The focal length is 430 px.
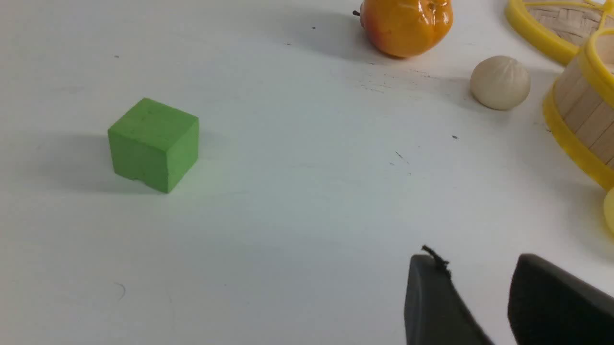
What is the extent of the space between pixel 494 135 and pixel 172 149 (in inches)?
10.27

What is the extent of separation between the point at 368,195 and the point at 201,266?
115 mm

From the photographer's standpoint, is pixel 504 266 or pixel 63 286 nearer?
pixel 63 286

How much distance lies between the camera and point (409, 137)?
32.9 centimetres

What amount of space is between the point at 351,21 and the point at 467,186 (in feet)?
0.748

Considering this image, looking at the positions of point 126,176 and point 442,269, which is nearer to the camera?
point 442,269

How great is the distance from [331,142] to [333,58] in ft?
0.383

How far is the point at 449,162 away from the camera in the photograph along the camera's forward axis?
318 mm

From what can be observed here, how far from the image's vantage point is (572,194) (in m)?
0.325

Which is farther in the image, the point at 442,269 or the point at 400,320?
the point at 400,320

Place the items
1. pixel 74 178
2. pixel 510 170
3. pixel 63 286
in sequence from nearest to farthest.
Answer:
1. pixel 63 286
2. pixel 74 178
3. pixel 510 170

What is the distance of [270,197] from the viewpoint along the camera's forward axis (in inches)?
10.09

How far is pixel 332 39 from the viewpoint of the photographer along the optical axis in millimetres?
411

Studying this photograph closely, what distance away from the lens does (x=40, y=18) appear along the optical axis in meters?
0.331

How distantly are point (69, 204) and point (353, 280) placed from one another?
15.2cm

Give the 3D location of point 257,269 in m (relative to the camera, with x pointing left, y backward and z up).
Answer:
(0.027, -0.220, -0.047)

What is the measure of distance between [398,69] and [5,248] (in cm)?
32.6

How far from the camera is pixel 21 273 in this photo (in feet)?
0.633

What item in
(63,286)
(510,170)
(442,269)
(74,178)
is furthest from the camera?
(510,170)

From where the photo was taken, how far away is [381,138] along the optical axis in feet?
1.051

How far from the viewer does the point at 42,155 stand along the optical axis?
24.1 cm

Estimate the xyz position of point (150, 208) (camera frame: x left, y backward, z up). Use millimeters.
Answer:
(85, -232, -16)

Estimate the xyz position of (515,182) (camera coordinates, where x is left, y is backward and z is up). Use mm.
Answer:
(-151, -319, -4)
